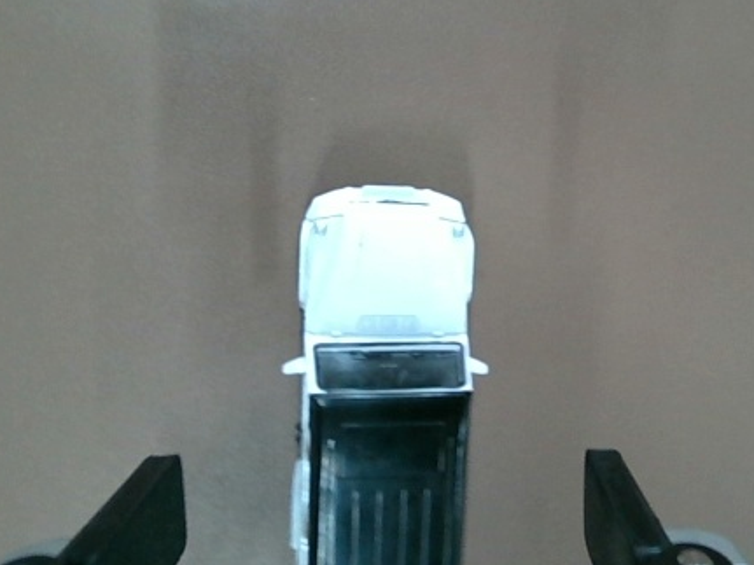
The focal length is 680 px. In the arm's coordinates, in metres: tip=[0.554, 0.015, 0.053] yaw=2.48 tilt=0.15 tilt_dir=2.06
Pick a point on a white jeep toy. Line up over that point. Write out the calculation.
White jeep toy: at (385, 380)
Spot straight below the gripper: (385, 446)
Offset right in the picture: about 0.001 m
Offset up in the picture: about 0.016 m
Picture right, in the arm's axes = (cos(yaw), sin(yaw)) = (cos(2.48), sin(2.48)) = (-0.789, 0.614)
Picture up, in the arm's axes = (-sin(yaw), cos(yaw)) = (-0.614, -0.789)
Move = offset right * picture right + offset up * picture up = 0.001 * (-0.789, 0.614) + 0.016 * (-0.614, -0.789) = (-0.011, -0.012) m
Target = tip + move = (0.554, 0.015) + (-0.011, -0.012) = (0.543, 0.003) m
Distance to move = sqrt((-0.011)^2 + (-0.012)^2) = 0.016 m
Lined up before moving (within 0.02 m)? 0.016 < 0.02, so yes
